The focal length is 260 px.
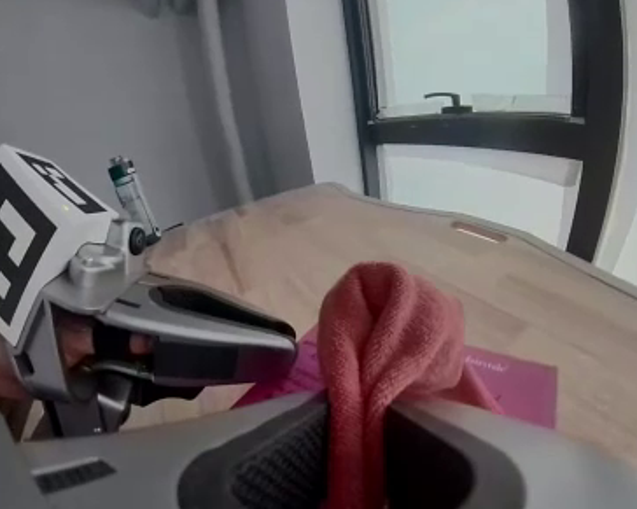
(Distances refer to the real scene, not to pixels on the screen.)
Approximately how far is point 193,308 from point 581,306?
1.240 ft

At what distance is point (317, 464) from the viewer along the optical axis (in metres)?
0.081

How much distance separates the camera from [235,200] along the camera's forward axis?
5.385 feet

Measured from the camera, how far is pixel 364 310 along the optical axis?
0.329 feet

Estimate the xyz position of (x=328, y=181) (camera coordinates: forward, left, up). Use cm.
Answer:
(114.7, -3.8, 32.4)

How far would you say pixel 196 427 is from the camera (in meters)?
0.067

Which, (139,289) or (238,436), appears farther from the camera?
(139,289)

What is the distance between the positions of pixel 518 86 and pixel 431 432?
2.909 feet

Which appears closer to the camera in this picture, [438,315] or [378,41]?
[438,315]

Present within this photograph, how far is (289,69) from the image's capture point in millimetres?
961

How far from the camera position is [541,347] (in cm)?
18.6

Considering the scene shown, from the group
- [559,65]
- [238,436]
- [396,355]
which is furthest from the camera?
[559,65]

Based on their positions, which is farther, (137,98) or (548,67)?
(137,98)

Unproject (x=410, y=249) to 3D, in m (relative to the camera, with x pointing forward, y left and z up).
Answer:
(0.405, -0.146, 0.009)

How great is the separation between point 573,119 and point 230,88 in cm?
158.9

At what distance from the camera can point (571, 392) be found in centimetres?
13.9

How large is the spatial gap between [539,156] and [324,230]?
618mm

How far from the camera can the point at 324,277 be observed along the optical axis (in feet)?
1.252

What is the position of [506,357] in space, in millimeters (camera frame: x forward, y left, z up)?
(124, -108, -61)

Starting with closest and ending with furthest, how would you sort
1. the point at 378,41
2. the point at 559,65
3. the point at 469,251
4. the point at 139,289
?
the point at 139,289 → the point at 469,251 → the point at 559,65 → the point at 378,41

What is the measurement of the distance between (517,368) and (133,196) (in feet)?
2.857

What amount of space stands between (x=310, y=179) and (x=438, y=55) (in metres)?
0.702

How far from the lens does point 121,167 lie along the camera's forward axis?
0.639 metres
